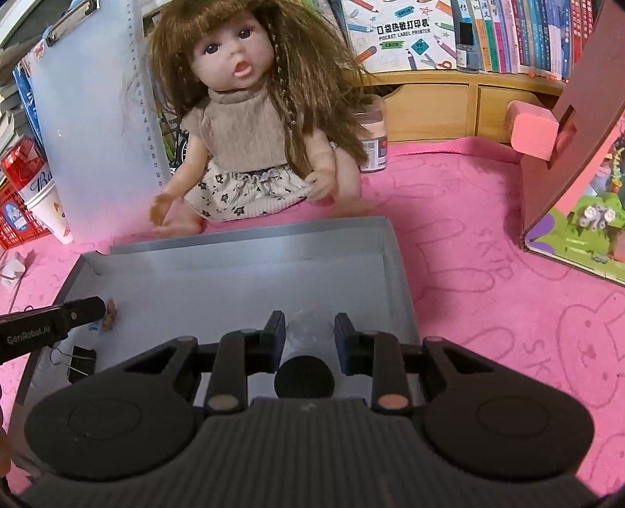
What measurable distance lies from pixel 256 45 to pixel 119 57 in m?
0.174

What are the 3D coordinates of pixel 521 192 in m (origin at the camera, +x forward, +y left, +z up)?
(0.203, -0.188, 0.050)

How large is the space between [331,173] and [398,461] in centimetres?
20.9

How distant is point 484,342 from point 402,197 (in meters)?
0.150

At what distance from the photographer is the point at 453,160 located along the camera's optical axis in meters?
0.280

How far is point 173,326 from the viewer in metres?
0.194

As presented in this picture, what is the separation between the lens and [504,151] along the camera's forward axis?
0.861ft

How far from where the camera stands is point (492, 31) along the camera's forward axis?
0.207m

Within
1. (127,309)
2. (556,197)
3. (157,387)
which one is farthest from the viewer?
(127,309)

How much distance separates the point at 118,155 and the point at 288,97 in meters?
0.206

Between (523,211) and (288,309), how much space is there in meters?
0.199

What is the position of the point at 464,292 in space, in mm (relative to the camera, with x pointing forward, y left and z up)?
(175, -105, -30)

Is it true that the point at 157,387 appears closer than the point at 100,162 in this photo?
Yes

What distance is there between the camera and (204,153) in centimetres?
27.0

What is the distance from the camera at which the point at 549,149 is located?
151mm

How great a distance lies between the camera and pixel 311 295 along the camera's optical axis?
7.63 inches

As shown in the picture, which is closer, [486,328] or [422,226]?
[486,328]

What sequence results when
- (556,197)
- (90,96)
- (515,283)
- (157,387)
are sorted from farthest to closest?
(90,96) > (515,283) > (556,197) > (157,387)

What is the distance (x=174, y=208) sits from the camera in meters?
0.267

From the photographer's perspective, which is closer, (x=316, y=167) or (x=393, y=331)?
(x=393, y=331)

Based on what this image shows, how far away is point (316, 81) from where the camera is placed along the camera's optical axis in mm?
209

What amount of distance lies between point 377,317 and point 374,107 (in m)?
0.186

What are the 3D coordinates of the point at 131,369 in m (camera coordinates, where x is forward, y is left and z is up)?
(0.065, 0.049, -0.034)
